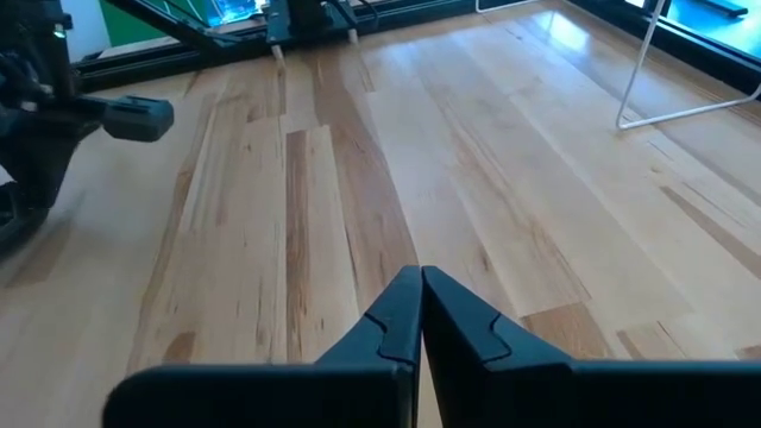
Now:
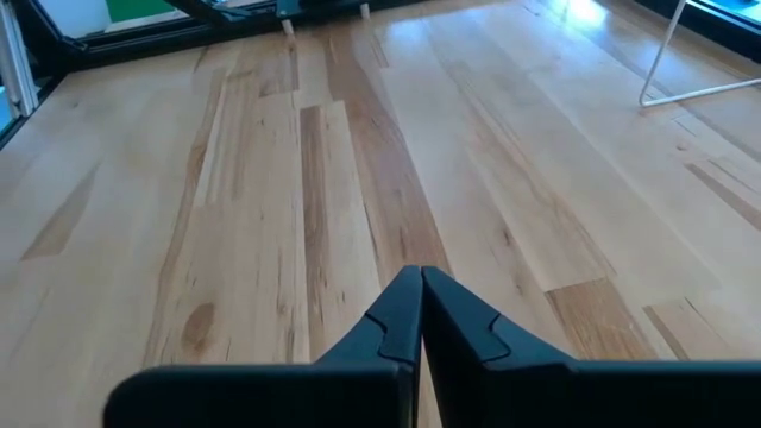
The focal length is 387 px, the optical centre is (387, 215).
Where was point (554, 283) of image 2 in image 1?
[530, 308]
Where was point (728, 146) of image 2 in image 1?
[701, 169]
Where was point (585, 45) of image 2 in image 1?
[566, 69]
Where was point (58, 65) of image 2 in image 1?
hidden
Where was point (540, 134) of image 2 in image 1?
[520, 158]
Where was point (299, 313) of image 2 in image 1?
[277, 341]
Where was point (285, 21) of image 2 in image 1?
[275, 47]
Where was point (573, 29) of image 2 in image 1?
[555, 52]
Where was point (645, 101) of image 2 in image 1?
[621, 124]
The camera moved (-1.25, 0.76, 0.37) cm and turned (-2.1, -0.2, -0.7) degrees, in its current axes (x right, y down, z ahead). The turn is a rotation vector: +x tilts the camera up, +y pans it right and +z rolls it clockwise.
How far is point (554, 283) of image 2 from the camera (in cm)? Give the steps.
Same point in image 1: (530, 308)
Lens distortion: small
Without the rotation = (530, 308) rotated by (2.1, 0.2, 0.7) degrees = (529, 295)
Disparity in x = 529 − 554 = -25 px
Pixels from centre = 529 − 387 = 142 px
Depth = (focal length × move right − pixels from centre × move ahead) ÷ disparity = (387 × (-1.25) − 142 × 0.37) ÷ (-25) = (-483.75 − 52.54) ÷ (-25) = -536.29 ÷ (-25) = 21.5 cm
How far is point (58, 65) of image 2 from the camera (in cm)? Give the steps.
Same point in image 1: hidden, so can't triangulate
Depth ≈ 50.1 cm
